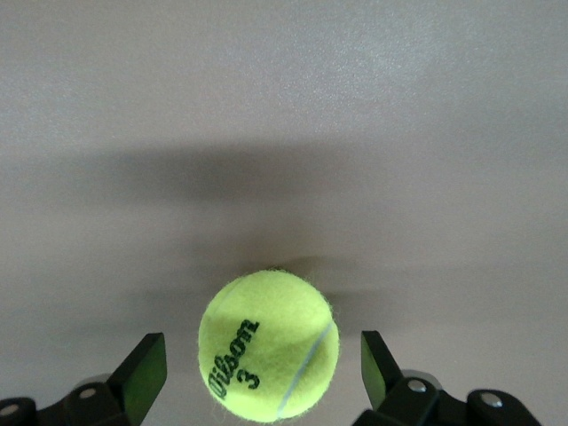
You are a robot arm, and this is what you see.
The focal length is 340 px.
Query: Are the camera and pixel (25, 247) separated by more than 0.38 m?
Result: no
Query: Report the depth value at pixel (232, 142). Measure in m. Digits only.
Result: 0.171
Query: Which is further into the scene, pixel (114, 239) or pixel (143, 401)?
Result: pixel (114, 239)
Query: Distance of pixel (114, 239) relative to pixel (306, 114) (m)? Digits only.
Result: 0.122
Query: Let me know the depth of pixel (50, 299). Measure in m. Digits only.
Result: 0.197
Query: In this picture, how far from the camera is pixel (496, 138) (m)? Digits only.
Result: 0.167
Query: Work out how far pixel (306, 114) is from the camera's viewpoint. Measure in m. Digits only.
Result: 0.166
